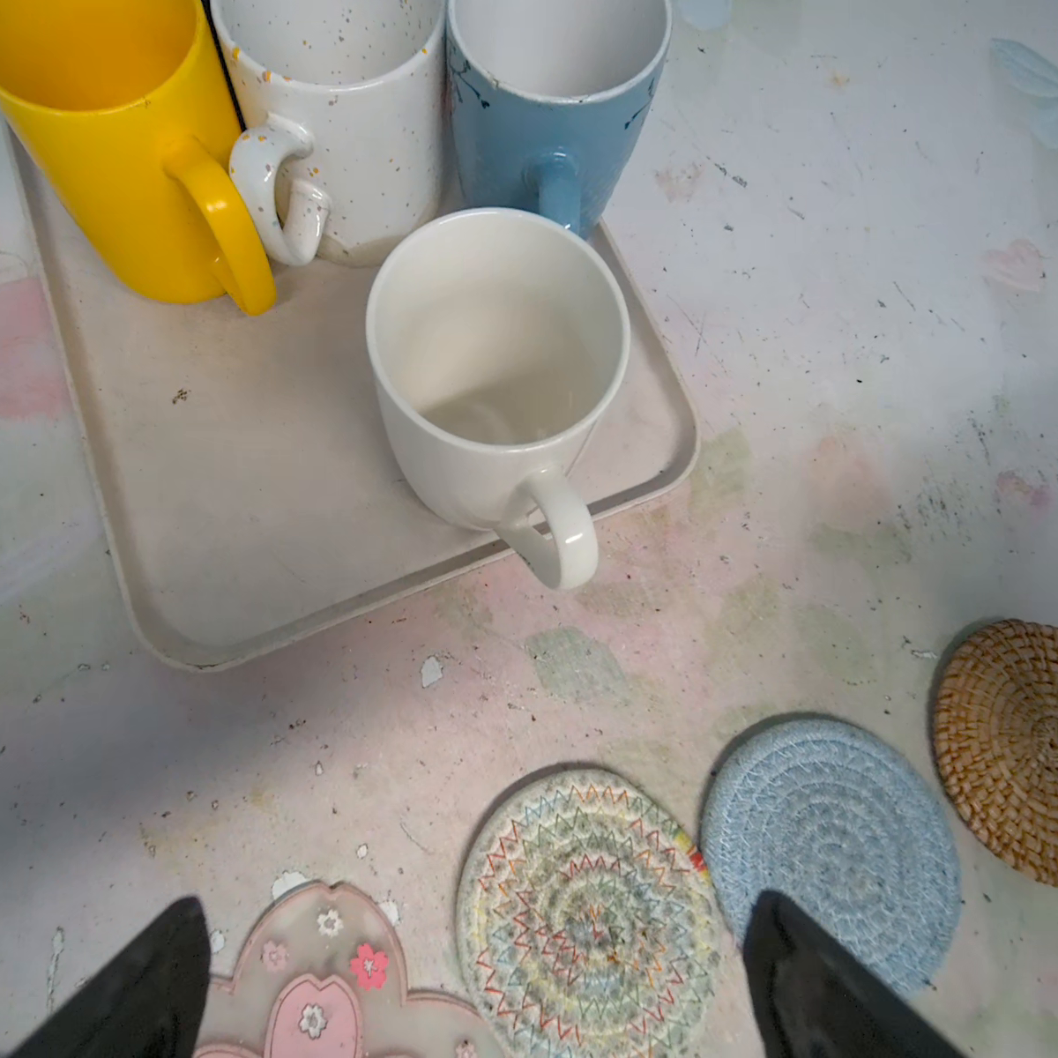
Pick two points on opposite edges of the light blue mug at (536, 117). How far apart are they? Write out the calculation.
True size ≈ 7.2 cm
Edges: (451, 117), (644, 117)
Size in pixels = 644 − 451 = 193 px
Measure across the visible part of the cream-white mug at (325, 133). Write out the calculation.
True size ≈ 8.1 cm
Edges: (244, 133), (443, 133)
Size in pixels = 443 − 244 = 199 px
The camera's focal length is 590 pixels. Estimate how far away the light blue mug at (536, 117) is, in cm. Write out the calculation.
Distance from the camera = focal length × true size ÷ size in pixels = 590 × 7.2 ÷ 193 = 22.0 cm
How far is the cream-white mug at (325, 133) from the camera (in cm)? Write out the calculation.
Distance from the camera = focal length × true size ÷ size in pixels = 590 × 8.1 ÷ 199 = 24.0 cm
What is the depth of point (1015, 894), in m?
0.255
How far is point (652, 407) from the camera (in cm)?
29.8
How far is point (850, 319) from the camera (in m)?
0.319
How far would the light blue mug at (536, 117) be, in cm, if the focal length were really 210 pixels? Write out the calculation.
Distance from the camera = focal length × true size ÷ size in pixels = 210 × 7.2 ÷ 193 = 7.8 cm
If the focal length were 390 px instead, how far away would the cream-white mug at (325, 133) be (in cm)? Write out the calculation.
Distance from the camera = focal length × true size ÷ size in pixels = 390 × 8.1 ÷ 199 = 15.9 cm
